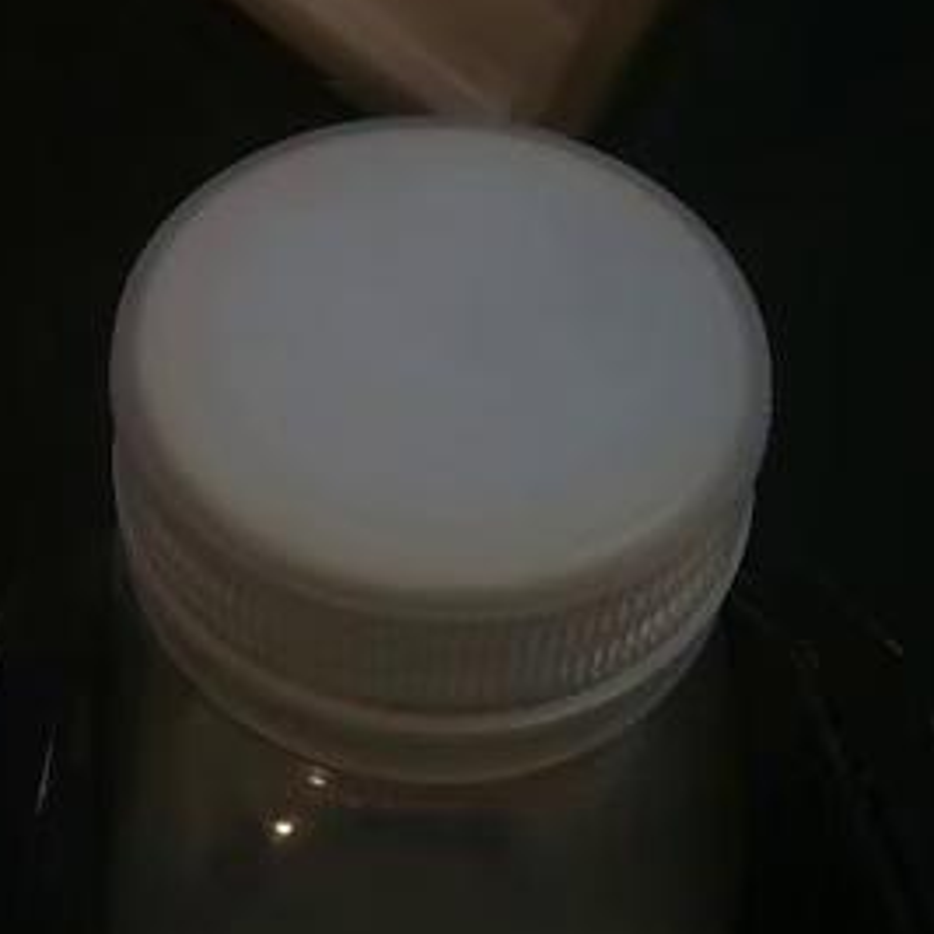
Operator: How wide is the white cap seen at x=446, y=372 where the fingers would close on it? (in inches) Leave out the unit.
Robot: 1.3
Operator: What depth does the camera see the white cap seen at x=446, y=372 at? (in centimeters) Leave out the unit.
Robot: 7.5
